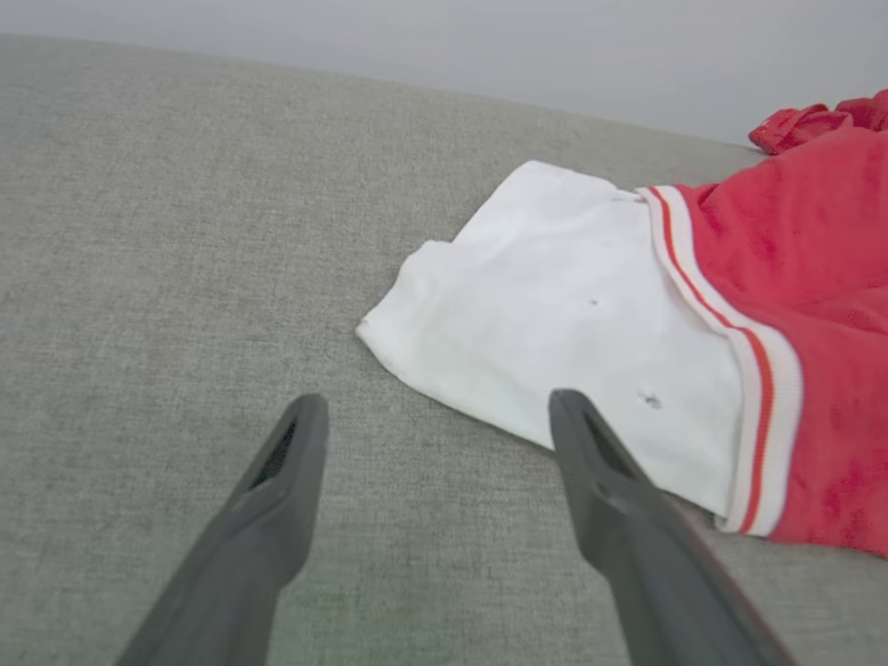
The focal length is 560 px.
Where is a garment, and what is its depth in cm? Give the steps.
Location: (529, 308)
Edge pixels: (419, 248), (739, 382)
Apparent size = sqrt((739 - 419)^2 + (382 - 248)^2) = 347 px
Real size: about 11.0 cm
Distance = focal length * real size / apparent size = 560 * 11.0 / 347 = 17.8 cm
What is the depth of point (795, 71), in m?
0.443
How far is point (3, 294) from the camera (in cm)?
17.9
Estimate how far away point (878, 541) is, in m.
0.162
